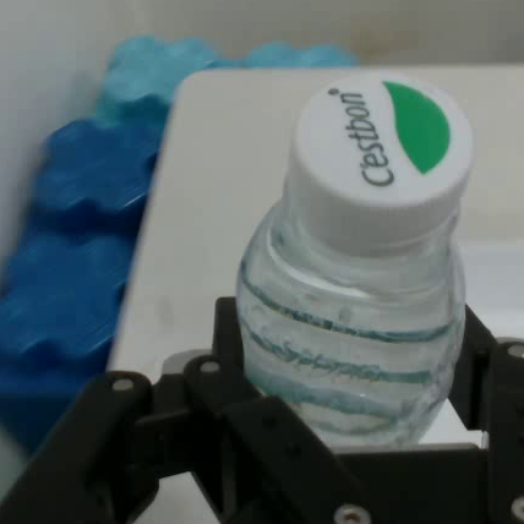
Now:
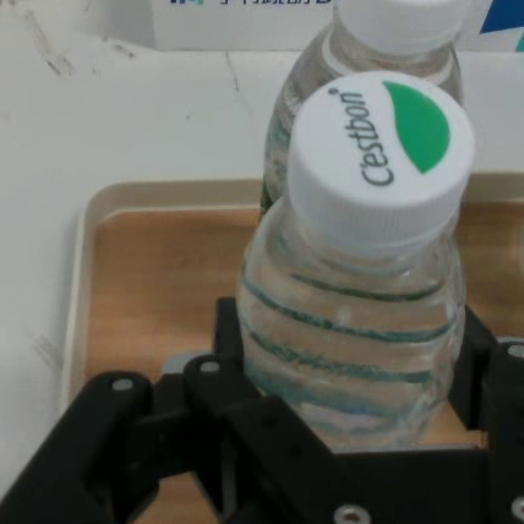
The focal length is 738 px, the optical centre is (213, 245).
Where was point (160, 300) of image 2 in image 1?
out of view
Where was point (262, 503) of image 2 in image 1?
on the gripper
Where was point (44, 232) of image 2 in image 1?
out of view
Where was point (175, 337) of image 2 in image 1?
out of view
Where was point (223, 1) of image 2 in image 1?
out of view
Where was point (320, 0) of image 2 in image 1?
out of view
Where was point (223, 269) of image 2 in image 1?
out of view
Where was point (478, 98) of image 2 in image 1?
out of view
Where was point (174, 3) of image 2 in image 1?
out of view
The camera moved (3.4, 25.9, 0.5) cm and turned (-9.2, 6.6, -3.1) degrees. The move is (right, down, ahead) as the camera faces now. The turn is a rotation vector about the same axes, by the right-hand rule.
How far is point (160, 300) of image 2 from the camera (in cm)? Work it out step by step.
Same point in image 1: out of view, so can't triangulate
Depth by eye: about 35.8 cm
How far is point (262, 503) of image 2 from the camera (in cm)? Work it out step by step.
Same point in image 1: it moves with the camera, so can't triangulate
Depth by eye: about 10.5 cm
